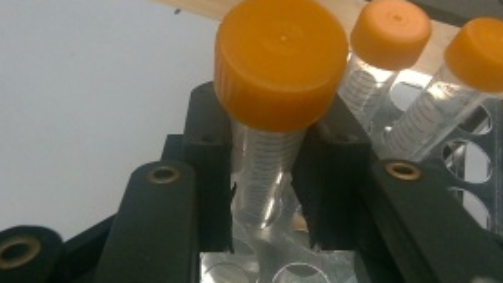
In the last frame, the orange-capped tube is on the right.
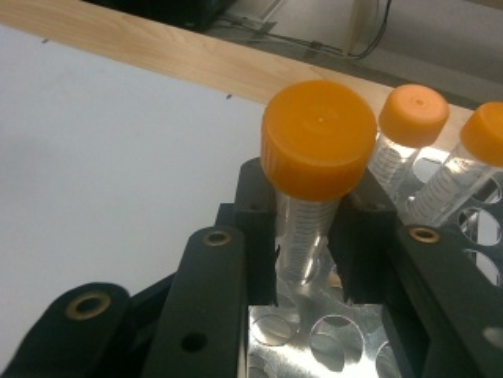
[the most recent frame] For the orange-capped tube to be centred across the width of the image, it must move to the left.
